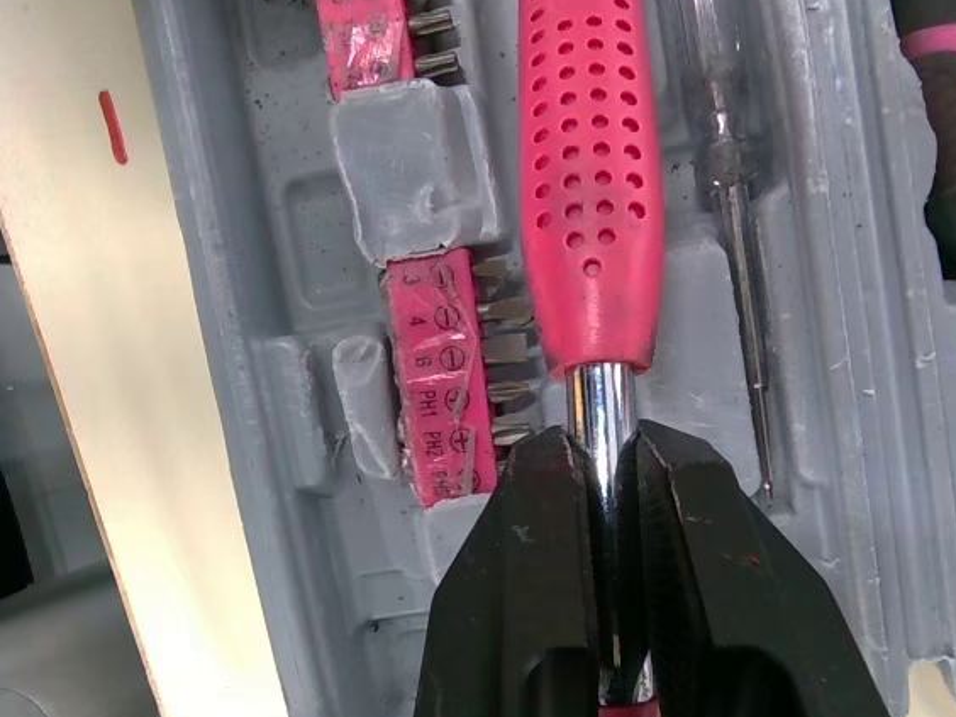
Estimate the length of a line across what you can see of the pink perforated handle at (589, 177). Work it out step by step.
Physical size: about 2.1 cm
Edges: (521, 181), (660, 174)
Size in the image = sqrt((660 - 521)^2 + (181 - 174)^2) = 139 px
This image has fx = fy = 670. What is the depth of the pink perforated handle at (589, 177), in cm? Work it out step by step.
Distance from the camera = focal length * physical size / size in the image = 670 * 2.1 / 139 = 10.1 cm
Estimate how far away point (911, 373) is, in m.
0.12
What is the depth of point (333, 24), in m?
0.12
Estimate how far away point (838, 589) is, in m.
0.12
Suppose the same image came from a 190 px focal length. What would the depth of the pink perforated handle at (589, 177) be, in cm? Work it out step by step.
Distance from the camera = focal length * physical size / size in the image = 190 * 2.1 / 139 = 2.9 cm
